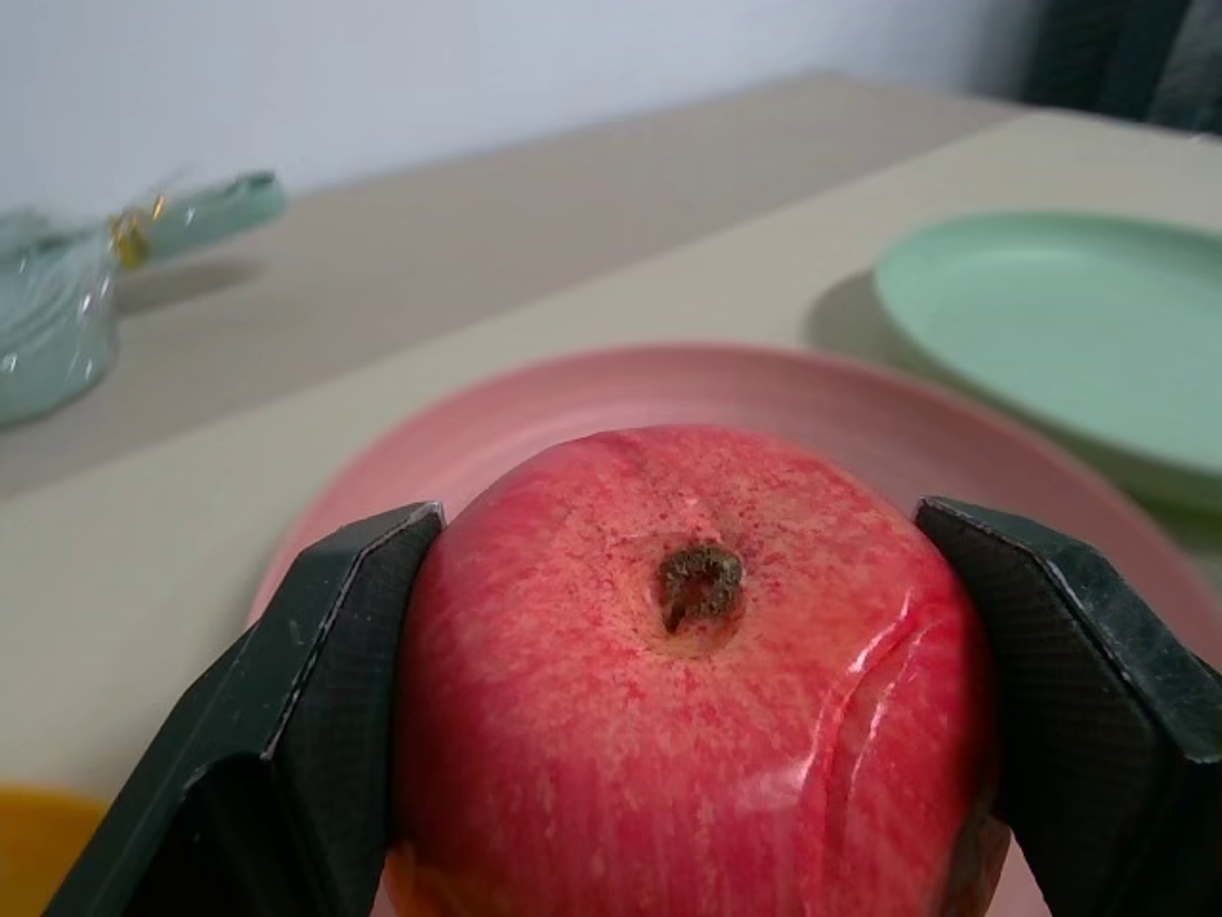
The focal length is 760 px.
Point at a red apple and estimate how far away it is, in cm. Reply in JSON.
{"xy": [692, 669], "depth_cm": 7.0}
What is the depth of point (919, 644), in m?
0.07
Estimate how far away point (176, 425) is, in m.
0.27
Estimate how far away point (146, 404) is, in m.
0.28
